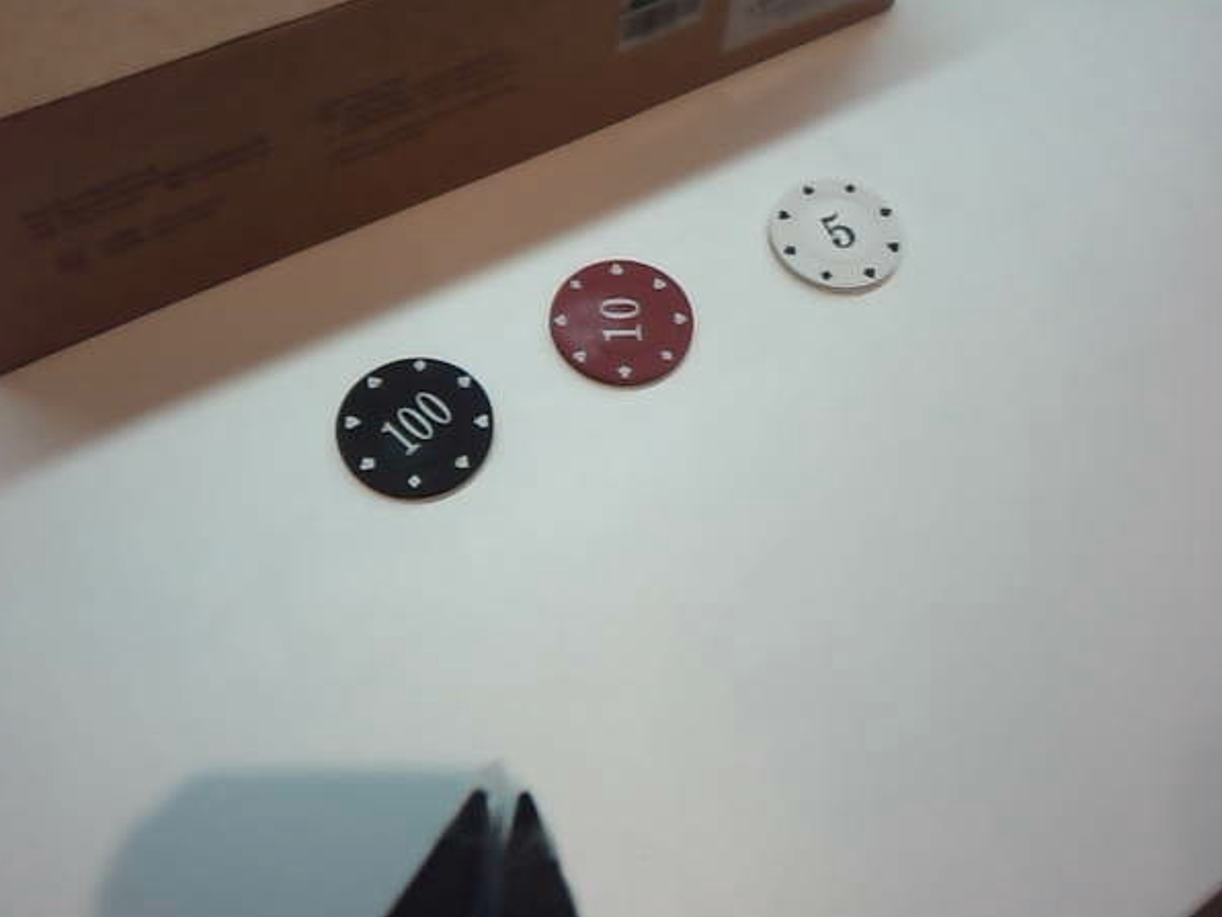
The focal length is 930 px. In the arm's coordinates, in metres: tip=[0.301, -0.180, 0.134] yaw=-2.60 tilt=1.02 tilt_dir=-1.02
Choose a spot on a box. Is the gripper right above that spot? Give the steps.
Box: pixel (327, 130)
Spot straight below the gripper: (534, 907)
Offset right in the image: about -0.058 m
Offset up in the image: about 0.164 m
Image right, in the arm's axes = (cos(yaw), sin(yaw)) = (cos(-2.60), sin(-2.60)) = (-0.857, -0.516)
Image up, in the arm's axes = (-sin(yaw), cos(yaw)) = (0.516, -0.857)
Move = offset right * image right + offset up * image up = -0.058 * (-0.857, -0.516) + 0.164 * (0.516, -0.857) = (0.134, -0.111) m
New position = tip + move = (0.301, -0.180) + (0.134, -0.111) = (0.435, -0.291) m
Length of the move = sqrt(0.134^2 + (-0.111)^2) = 0.174 m
Lined up (within 0.02 m)? 0.174 >= 0.02, so no
